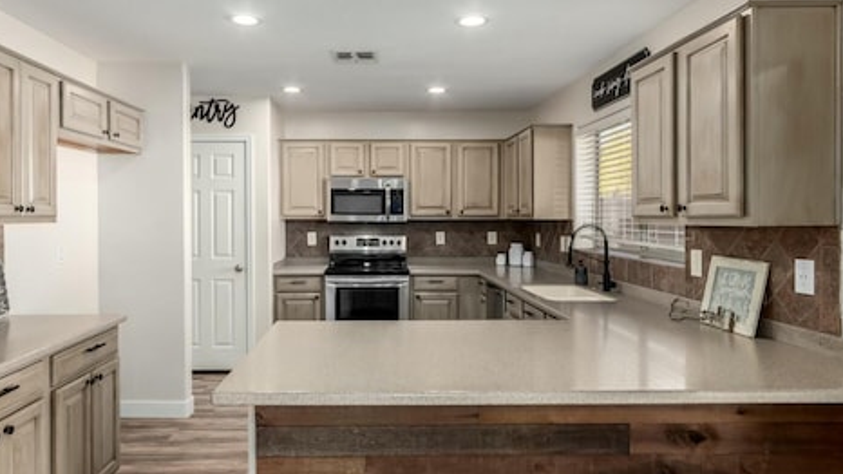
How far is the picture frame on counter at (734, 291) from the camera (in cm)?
238.1
